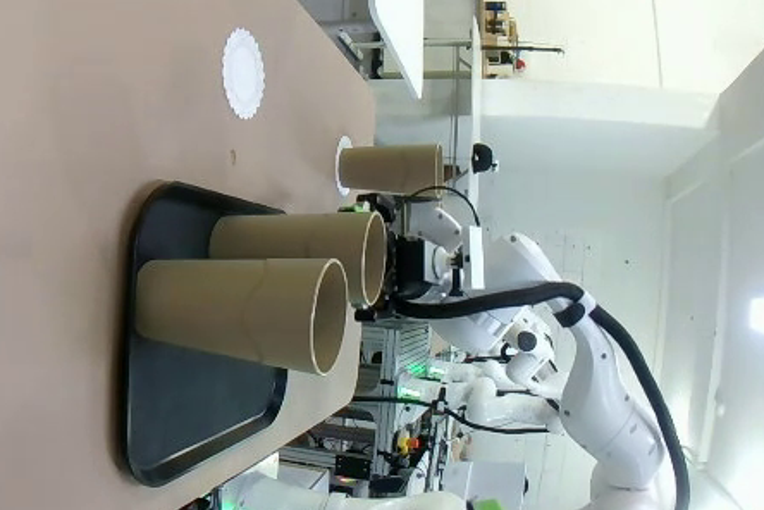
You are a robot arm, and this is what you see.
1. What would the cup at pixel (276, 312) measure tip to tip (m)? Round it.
0.17 m
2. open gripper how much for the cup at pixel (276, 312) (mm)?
71 mm
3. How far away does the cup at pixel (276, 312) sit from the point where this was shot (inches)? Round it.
17 in
